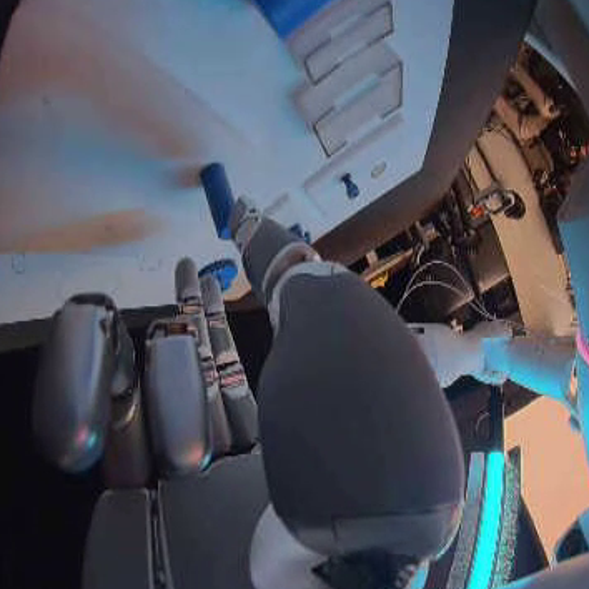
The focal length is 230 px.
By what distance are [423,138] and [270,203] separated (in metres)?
0.205

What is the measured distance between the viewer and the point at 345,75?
4.26 inches

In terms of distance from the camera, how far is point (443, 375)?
0.355 meters

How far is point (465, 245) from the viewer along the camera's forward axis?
576 millimetres

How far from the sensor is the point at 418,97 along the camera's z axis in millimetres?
164

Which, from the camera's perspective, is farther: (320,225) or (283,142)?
(320,225)

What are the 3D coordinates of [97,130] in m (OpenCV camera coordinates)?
(-0.090, -0.065, 0.069)

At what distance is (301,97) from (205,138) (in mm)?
64

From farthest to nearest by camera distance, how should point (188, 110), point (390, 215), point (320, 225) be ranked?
1. point (390, 215)
2. point (320, 225)
3. point (188, 110)

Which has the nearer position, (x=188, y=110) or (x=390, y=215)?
(x=188, y=110)

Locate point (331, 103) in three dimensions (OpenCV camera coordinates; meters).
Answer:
(0.024, -0.094, 0.120)

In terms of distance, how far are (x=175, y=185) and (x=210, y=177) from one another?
0.028 metres

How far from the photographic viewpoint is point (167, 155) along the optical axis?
0.355 ft

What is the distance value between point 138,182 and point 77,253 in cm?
6.8

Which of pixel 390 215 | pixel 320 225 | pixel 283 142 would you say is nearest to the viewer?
pixel 283 142

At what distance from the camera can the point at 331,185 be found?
22.9 centimetres

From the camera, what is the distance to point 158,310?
0.288m

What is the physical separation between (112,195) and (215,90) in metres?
0.077

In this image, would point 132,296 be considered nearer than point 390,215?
Yes

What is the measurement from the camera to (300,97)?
0.125 metres

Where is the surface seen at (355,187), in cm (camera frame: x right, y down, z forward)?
(6.3, -8.9, 22.0)

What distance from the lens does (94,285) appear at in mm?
150

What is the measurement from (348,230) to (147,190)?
1.196 ft
